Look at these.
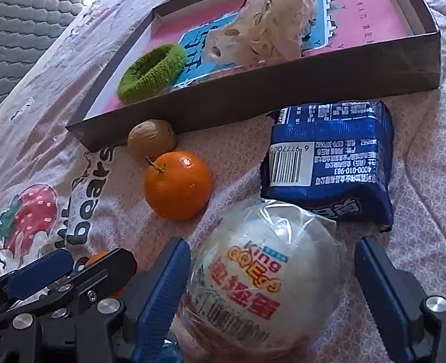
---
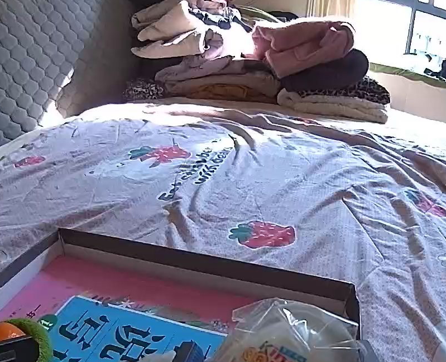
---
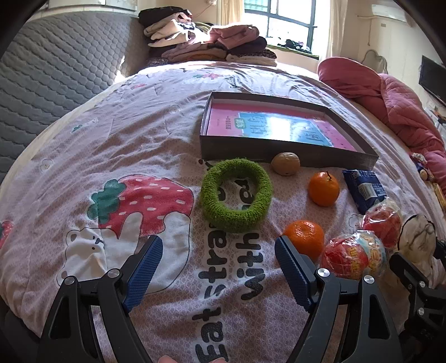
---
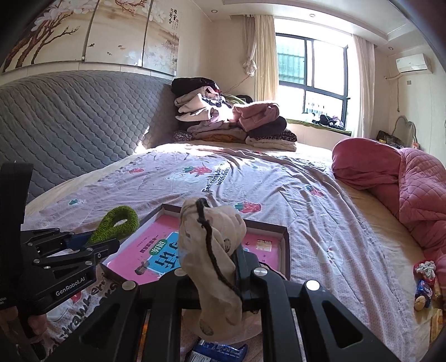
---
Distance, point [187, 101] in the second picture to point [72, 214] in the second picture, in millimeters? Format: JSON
{"answer_mm": 846}

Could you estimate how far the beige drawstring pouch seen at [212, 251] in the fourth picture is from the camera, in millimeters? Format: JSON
{"answer_mm": 75}

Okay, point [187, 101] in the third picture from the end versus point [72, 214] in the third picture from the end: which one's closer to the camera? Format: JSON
{"answer": "point [72, 214] in the third picture from the end"}

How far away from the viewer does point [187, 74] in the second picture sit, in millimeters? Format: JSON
{"answer_mm": 1270}

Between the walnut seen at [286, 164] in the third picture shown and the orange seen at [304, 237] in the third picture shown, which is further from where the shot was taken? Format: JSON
{"answer": "walnut"}

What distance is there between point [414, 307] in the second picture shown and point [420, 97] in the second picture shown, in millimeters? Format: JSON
{"answer_mm": 2626}

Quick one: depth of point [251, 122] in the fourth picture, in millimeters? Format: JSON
{"answer_mm": 1127}

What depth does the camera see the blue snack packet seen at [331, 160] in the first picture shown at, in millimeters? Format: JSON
{"answer_mm": 127}

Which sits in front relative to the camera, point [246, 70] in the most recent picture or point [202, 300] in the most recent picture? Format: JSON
{"answer": "point [202, 300] in the most recent picture"}

